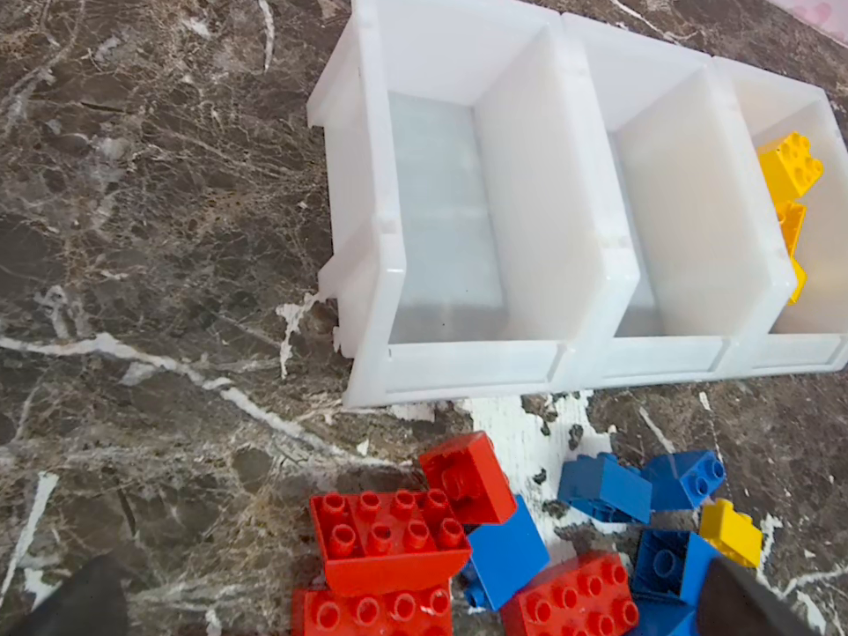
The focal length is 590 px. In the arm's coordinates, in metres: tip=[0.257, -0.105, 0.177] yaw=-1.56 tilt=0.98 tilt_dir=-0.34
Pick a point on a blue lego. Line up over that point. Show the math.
Blue lego: pixel (606, 489)
Where the gripper would land: (214, 558)
Error right in the image: about 0.175 m
Error up in the image: about 0.026 m
Image right, in the arm's axes = (cos(yaw), sin(yaw)) = (cos(-1.56), sin(-1.56)) = (0.011, -1.000)
Image up, in the arm's axes = (-sin(yaw), cos(yaw)) = (1.000, 0.011)
Move = error right * image right + error up * image up = 0.175 * (0.011, -1.000) + 0.026 * (1.000, 0.011) = (0.028, -0.175) m
Target = tip + move = (0.257, -0.105) + (0.028, -0.175) = (0.285, -0.280) m
Length of the move = sqrt(0.028^2 + (-0.175)^2) = 0.177 m
Lined up to begin with (within 0.02 m)? 0.177 >= 0.02, so no
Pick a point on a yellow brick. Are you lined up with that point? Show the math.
Yellow brick: pixel (729, 529)
Where the gripper would land: (214, 558)
Error right in the image: about 0.279 m
Error up in the image: about 0.010 m
Image right, in the arm's axes = (cos(yaw), sin(yaw)) = (cos(-1.56), sin(-1.56)) = (0.011, -1.000)
Image up, in the arm's axes = (-sin(yaw), cos(yaw)) = (1.000, 0.011)
Move = error right * image right + error up * image up = 0.279 * (0.011, -1.000) + 0.010 * (1.000, 0.011) = (0.013, -0.279) m
Target = tip + move = (0.257, -0.105) + (0.013, -0.279) = (0.270, -0.384) m
Length of the move = sqrt(0.013^2 + (-0.279)^2) = 0.279 m
Lined up (within 0.02 m)? 0.279 >= 0.02, so no
